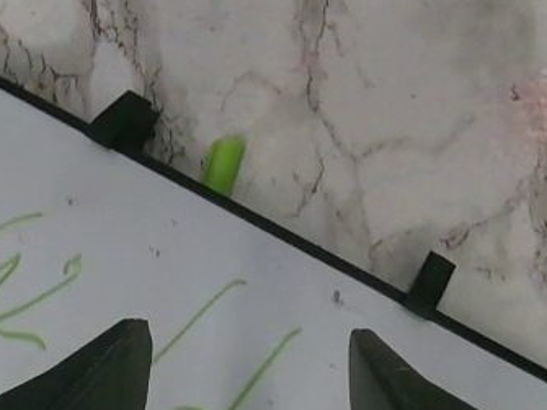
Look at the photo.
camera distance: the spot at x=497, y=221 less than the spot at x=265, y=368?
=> No
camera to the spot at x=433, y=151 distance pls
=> Its depth is about 29.5 centimetres.
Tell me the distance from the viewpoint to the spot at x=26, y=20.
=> Roughly 31.5 centimetres from the viewpoint.
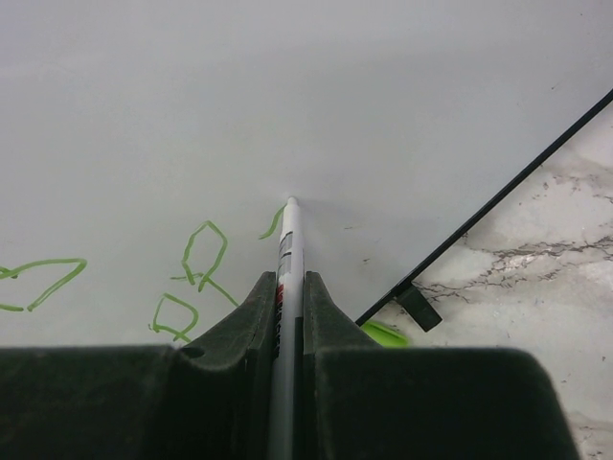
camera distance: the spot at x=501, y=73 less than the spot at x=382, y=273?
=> Yes
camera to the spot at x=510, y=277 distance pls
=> Its depth is about 22.6 centimetres.
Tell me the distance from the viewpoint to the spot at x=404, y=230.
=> Roughly 21.1 centimetres from the viewpoint.
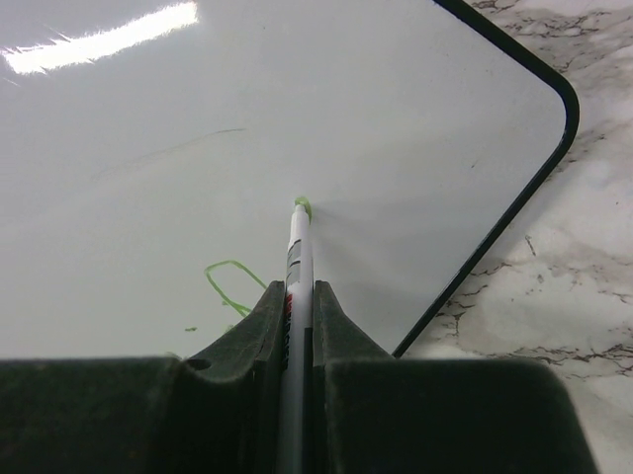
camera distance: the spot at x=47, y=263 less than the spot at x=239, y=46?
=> No
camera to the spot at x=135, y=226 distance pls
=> Its depth is about 18.0 centimetres.
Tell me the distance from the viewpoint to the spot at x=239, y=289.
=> Roughly 19.4 centimetres from the viewpoint.
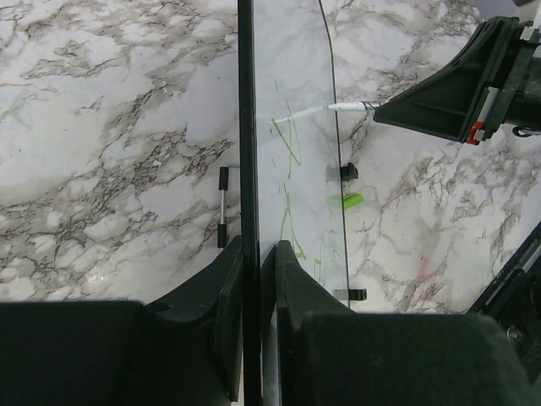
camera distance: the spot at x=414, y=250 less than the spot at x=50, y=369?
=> No
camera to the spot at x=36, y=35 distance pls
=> Its depth is about 33.8 centimetres.
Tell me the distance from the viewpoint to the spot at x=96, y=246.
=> Roughly 32.4 centimetres from the viewpoint.
